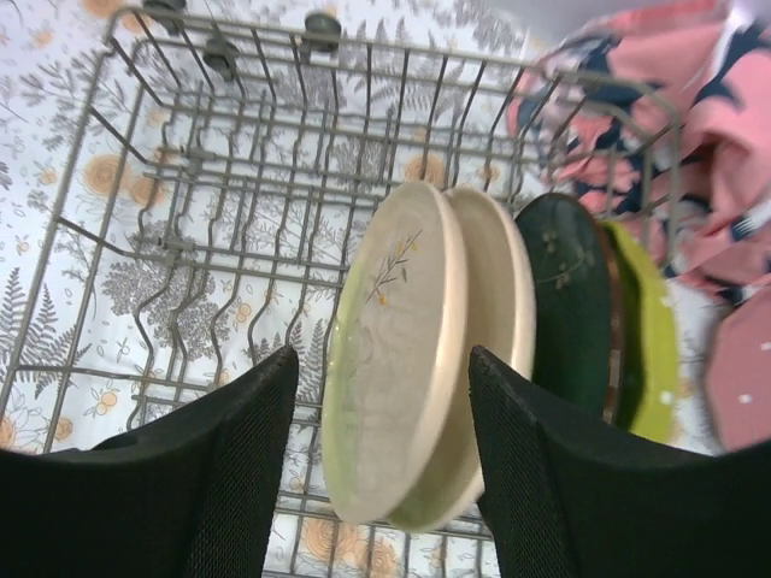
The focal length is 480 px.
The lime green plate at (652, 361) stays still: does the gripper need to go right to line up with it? yes
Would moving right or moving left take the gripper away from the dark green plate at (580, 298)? left
